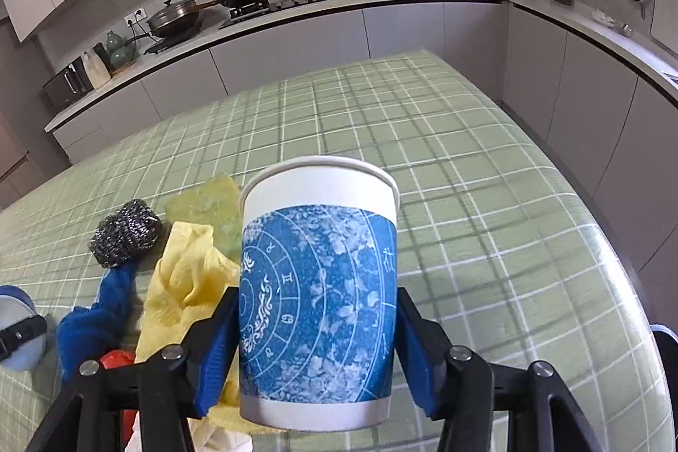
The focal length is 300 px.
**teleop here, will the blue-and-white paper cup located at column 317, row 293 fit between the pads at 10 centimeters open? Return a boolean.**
True

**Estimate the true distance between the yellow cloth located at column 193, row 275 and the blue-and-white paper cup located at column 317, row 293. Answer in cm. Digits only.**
9.2

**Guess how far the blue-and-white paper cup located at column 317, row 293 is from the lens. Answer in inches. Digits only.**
3.2

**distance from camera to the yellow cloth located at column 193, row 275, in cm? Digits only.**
14.7

